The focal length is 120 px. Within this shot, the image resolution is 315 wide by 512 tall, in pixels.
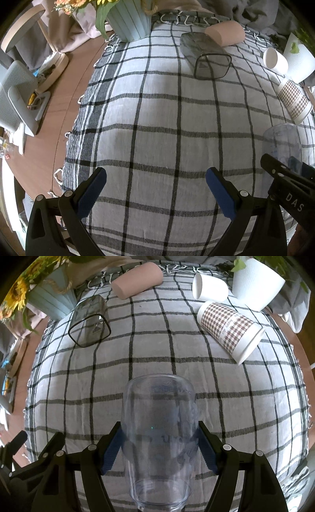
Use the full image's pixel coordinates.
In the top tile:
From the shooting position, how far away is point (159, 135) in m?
0.16

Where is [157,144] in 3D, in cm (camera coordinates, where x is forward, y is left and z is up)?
(15.9, -0.2, -1.4)

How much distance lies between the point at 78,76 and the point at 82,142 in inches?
7.81

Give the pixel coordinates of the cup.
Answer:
(281, 143)

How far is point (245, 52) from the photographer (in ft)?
0.67

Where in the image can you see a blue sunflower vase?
(129,17)

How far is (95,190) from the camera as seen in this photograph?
0.08 metres

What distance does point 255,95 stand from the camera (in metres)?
0.16

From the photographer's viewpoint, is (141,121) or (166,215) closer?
(166,215)

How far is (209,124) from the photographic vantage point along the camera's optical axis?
15.8 centimetres

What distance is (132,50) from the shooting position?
235mm

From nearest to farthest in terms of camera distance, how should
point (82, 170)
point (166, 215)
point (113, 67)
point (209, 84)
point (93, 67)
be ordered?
point (166, 215), point (82, 170), point (209, 84), point (113, 67), point (93, 67)

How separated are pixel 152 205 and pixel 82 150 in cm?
13.7

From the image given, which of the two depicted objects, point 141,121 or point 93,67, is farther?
point 93,67

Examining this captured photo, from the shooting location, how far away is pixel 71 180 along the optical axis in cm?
15.7

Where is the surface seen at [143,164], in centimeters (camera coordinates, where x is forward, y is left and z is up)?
(15.3, 1.6, -4.0)

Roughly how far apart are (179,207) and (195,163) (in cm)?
6.0

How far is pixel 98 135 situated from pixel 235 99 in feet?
0.76

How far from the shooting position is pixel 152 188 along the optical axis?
142 millimetres
